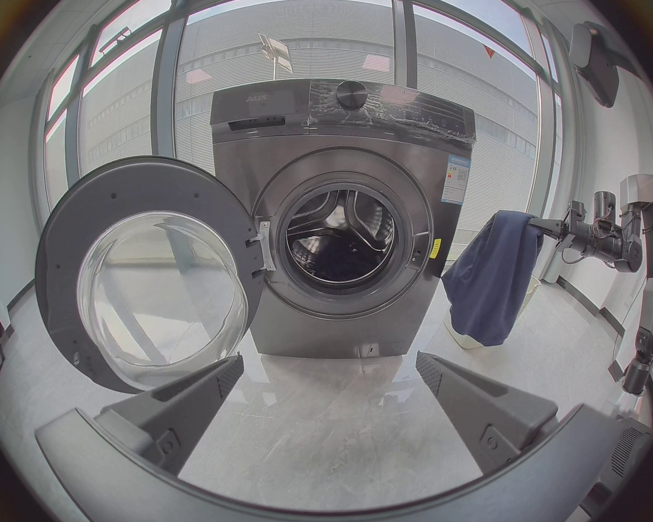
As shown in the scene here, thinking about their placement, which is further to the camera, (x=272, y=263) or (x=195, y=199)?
(x=272, y=263)

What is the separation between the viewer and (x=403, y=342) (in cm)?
60.9

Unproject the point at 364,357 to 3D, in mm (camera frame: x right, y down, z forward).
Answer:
(146, 366, 642)

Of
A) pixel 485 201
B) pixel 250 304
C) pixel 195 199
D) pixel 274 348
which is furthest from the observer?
pixel 485 201

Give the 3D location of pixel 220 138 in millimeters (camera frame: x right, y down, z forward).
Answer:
(-223, -260, 311)

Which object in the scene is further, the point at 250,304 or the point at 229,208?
the point at 250,304

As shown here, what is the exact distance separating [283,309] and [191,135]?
49.66 inches

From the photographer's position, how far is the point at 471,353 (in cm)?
63.4

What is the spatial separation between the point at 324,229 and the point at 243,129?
1.426ft

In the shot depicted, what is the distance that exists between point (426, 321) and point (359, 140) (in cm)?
86.7

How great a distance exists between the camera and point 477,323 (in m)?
0.330

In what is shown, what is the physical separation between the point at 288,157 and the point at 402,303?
48.4 cm

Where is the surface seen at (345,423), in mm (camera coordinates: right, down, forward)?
(58, 497, 442)

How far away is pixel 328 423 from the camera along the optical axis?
44.3cm

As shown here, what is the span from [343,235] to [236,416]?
2.387 ft

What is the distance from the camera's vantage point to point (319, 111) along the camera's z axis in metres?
0.288

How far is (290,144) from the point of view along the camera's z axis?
325 mm

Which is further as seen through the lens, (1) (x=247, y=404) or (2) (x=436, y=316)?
(2) (x=436, y=316)

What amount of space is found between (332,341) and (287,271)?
300 millimetres

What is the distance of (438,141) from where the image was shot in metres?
0.311

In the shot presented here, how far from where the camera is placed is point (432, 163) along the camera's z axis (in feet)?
1.103

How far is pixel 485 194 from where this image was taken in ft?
3.665

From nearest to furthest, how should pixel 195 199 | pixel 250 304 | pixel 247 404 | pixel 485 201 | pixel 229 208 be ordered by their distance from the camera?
pixel 195 199 → pixel 229 208 → pixel 250 304 → pixel 247 404 → pixel 485 201
